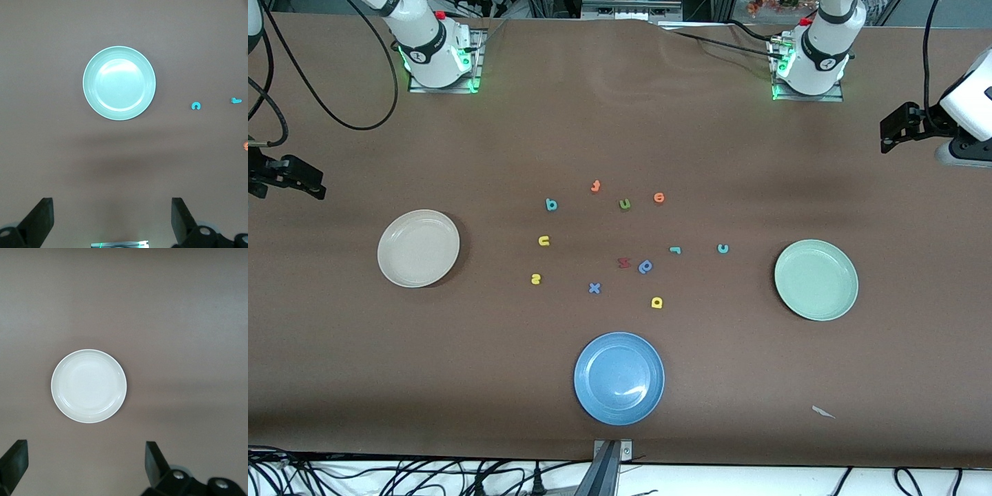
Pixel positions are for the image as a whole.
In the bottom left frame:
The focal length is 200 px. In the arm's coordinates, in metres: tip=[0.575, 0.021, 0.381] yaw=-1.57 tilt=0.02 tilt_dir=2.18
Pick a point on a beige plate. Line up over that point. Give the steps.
Beige plate: pixel (88, 386)
Spot straight below the gripper: (98, 377)
Gap right in the image ≈ -0.024 m
Gap up in the image ≈ -0.023 m
Image right, in the arm's axes = (cos(yaw), sin(yaw)) = (cos(-1.57), sin(-1.57)) = (0.001, -1.000)
Image up, in the arm's axes = (-sin(yaw), cos(yaw)) = (1.000, 0.001)
Move = gap right · image right + gap up · image up = -0.024 · (0.001, -1.000) + (-0.023) · (1.000, 0.001) = (-0.023, 0.024) m
New position = tip + move = (0.575, 0.021) + (-0.023, 0.024) = (0.552, 0.045) m
Length of the move = √((-0.023)² + 0.024²) = 0.033 m
Lined up before the move (within 0.02 m)? 0.033 ≥ 0.02, so no
